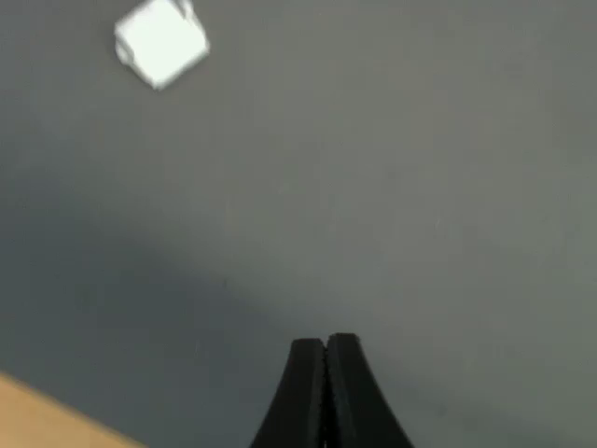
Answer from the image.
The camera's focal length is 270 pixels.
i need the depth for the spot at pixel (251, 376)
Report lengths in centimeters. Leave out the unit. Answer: 16.1
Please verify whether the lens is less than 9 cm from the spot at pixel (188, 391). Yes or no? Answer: no
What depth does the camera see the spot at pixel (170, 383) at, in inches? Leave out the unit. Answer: 5.8
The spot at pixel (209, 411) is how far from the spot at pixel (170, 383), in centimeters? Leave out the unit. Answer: 4.1
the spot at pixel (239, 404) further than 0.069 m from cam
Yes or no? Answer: yes
